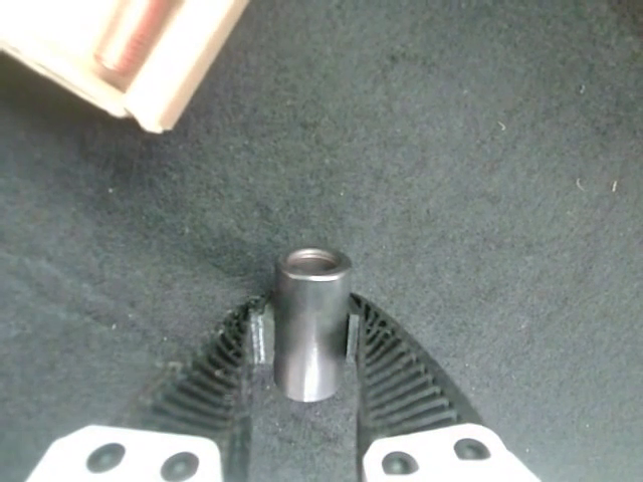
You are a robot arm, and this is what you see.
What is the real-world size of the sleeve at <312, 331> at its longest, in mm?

41 mm

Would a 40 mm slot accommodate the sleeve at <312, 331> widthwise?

Yes

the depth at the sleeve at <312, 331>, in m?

0.12 m

